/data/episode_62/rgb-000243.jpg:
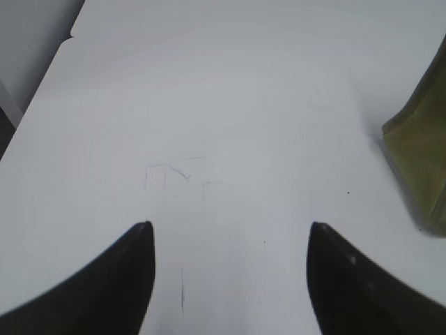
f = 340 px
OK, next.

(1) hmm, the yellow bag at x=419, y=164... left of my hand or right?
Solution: right
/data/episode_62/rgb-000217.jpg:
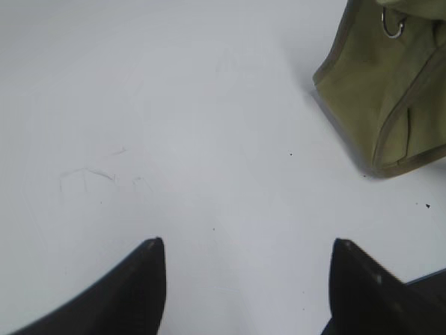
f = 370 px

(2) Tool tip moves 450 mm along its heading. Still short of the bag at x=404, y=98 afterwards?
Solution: No
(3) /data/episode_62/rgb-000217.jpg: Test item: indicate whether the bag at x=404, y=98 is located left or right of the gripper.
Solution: right
